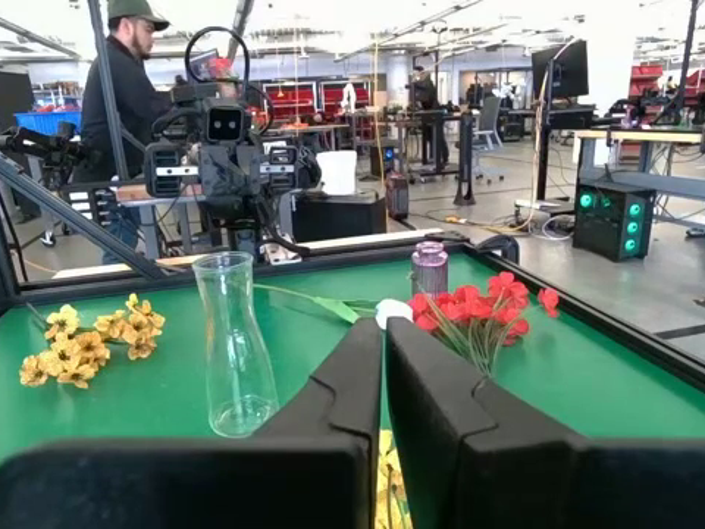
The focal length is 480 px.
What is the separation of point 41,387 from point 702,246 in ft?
13.46

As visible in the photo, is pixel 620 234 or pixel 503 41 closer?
pixel 620 234

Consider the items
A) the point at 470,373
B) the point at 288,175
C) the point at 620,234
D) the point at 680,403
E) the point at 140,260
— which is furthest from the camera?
the point at 620,234

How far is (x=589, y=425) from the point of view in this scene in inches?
14.97

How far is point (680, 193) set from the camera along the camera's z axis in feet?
10.07

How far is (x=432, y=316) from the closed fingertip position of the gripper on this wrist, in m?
0.43

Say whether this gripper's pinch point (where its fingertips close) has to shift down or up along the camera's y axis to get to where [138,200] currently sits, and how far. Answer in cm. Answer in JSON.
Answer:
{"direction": "up", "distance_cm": 28.0}

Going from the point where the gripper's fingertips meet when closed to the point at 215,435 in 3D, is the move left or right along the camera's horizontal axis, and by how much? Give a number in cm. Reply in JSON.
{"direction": "left", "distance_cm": 11.8}

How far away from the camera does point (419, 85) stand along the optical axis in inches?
200.11

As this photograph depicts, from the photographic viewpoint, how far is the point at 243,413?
379 millimetres

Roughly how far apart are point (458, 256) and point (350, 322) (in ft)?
1.00

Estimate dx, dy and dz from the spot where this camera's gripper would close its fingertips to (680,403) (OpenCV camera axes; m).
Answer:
(0.265, 0.097, 0.294)

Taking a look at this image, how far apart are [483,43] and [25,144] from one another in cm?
461.5

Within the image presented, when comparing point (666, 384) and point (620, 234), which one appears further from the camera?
point (620, 234)

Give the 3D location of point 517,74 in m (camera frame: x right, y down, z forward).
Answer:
(1.760, -2.035, 5.149)

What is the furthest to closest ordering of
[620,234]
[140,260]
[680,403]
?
[620,234]
[140,260]
[680,403]

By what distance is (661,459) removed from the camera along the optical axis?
35mm

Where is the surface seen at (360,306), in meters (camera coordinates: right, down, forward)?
(0.009, 0.054, 0.616)

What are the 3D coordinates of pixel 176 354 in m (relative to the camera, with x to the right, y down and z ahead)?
(-0.197, 0.101, 0.523)

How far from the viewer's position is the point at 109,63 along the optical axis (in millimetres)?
1866

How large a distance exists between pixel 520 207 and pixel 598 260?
45.17 inches

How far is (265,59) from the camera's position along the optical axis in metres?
4.74

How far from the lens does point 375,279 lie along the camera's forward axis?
28.63 inches

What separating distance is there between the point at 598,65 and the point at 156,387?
4.46 m

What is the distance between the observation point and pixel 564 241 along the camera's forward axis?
12.273 ft

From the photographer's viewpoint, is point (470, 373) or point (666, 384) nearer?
point (470, 373)

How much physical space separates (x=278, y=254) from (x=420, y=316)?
33.4 centimetres
